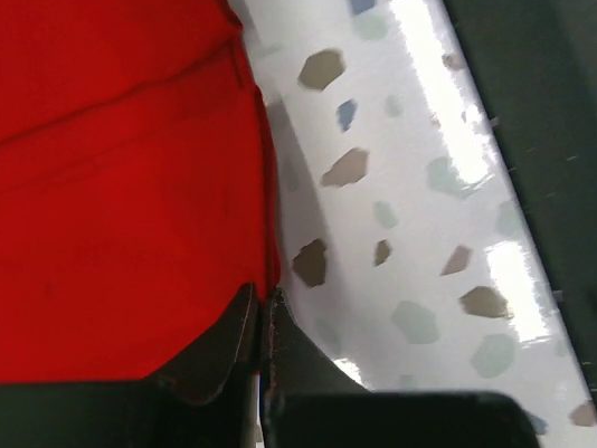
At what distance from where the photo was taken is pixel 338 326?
0.584ft

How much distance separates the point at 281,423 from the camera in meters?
0.03

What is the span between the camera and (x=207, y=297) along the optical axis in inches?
7.05

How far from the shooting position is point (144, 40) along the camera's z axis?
17.6 centimetres

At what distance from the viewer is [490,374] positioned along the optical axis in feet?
0.55

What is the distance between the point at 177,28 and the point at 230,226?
0.271 feet

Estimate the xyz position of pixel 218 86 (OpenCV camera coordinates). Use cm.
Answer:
(-3.2, -5.6, 17.5)

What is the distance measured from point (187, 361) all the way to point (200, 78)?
0.13 metres

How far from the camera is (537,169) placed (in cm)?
15.8

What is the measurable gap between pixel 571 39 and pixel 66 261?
21.7cm

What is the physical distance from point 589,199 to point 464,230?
1.69 inches

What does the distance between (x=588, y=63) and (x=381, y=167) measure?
0.08 meters

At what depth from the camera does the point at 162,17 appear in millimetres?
174

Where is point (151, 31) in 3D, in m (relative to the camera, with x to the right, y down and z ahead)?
(-0.060, -0.079, 0.175)

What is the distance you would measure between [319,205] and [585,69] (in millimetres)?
105

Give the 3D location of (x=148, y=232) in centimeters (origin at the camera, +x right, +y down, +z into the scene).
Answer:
(-6.3, 0.4, 18.2)

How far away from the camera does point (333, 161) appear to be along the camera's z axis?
0.17m

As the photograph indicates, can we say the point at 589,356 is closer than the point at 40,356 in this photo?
Yes

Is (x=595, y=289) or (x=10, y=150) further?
(x=10, y=150)

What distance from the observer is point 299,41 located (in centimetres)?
17.4
